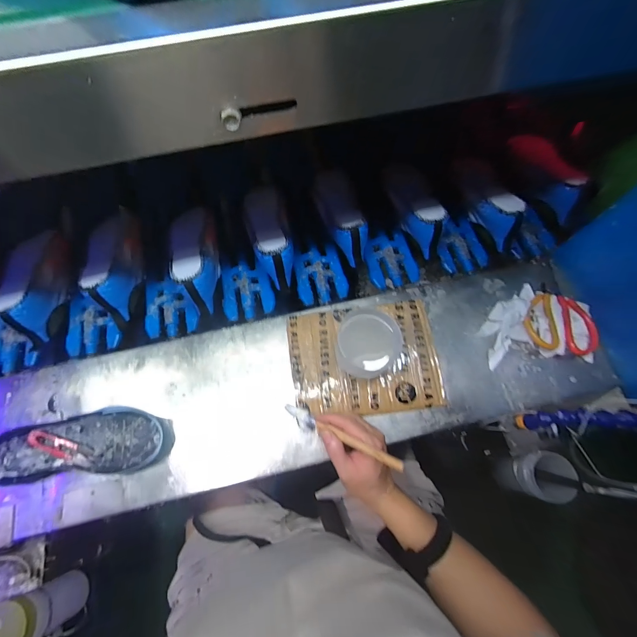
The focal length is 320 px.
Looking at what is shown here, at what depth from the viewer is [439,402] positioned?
0.49 metres

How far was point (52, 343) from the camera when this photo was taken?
57.1 cm

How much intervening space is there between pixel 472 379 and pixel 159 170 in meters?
0.67

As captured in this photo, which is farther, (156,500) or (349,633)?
(156,500)

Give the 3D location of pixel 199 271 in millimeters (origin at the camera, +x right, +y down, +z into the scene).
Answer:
(-196, -78, 525)

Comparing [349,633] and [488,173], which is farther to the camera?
[488,173]

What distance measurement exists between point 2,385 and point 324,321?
534 mm

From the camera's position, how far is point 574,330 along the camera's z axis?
53.6 centimetres

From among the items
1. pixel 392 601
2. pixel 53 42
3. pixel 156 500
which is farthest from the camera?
pixel 156 500

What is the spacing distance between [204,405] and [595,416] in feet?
1.81

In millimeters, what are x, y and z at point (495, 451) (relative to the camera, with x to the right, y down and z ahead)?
(327, 246, 594)

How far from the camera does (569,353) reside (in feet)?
1.72

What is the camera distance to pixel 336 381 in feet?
1.64

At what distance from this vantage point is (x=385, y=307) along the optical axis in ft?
1.78

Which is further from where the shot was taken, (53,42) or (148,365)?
(148,365)

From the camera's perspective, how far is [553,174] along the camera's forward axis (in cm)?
62.0

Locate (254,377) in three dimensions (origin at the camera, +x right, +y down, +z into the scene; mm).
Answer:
(-103, 95, 513)

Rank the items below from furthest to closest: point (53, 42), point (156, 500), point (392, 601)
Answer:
point (156, 500), point (392, 601), point (53, 42)

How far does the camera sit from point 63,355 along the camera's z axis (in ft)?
1.88

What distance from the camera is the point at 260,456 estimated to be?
0.48 meters

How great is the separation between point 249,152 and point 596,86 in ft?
2.03

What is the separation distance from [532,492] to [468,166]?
681mm

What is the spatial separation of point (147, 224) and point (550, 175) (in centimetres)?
80.0
